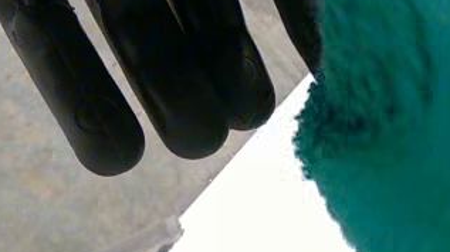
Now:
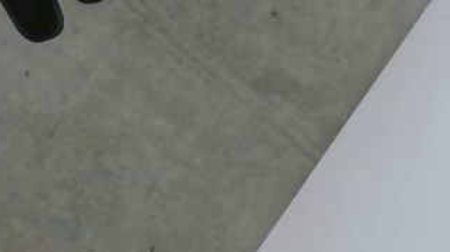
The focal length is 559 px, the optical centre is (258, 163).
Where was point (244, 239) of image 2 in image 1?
[221, 147]
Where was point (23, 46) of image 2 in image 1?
out of view
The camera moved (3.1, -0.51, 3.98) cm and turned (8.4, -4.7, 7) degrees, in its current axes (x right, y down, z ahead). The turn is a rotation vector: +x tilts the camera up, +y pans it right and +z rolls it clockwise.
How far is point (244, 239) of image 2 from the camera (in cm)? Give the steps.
Match in image 1: (221, 147)
Lens distortion: small
Corrected for the turn = (221, 147) rotated by (-8.4, 4.7, -7) degrees = (270, 231)
Disparity in x = 270 - 244 = 26 px
Pixels from centre = 270 - 258 = 12 px
Depth = (focal length * move right - pixels from centre * move ahead) / disparity = (559 * 3.1 - 12 * 3.98) / 26 = (1732.9 - 47.76) / 26 = 1685.14 / 26 = 64.8 cm
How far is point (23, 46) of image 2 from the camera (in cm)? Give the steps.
Match in image 1: out of view, so can't triangulate
Depth by eye ~ 58.3 cm
